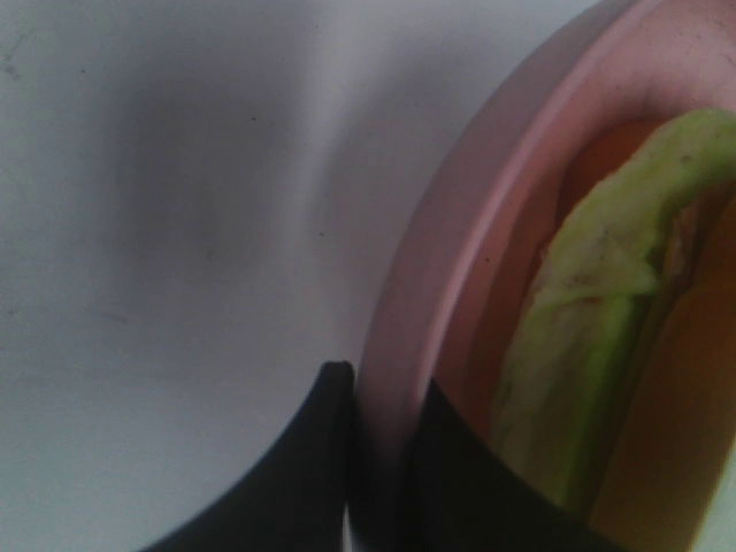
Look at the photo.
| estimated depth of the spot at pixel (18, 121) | 149 millimeters |
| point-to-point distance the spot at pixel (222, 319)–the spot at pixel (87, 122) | 71 millimeters |
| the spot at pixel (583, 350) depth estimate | 125 millimeters |
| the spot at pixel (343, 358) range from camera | 218 millimeters |
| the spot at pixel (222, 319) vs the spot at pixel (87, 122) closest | The spot at pixel (87, 122) |
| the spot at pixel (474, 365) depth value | 134 millimeters |
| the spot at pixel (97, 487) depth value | 174 millimeters |
